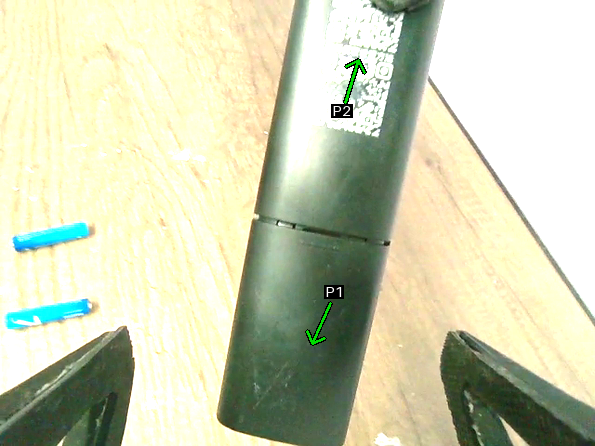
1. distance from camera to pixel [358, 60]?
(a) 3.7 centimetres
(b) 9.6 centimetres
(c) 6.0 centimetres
b
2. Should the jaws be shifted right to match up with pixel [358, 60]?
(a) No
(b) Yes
b
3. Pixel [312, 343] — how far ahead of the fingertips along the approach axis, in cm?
0.7 centimetres
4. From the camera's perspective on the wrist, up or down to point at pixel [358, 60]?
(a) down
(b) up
b
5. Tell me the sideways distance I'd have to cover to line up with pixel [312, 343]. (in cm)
Right: 0.3 centimetres
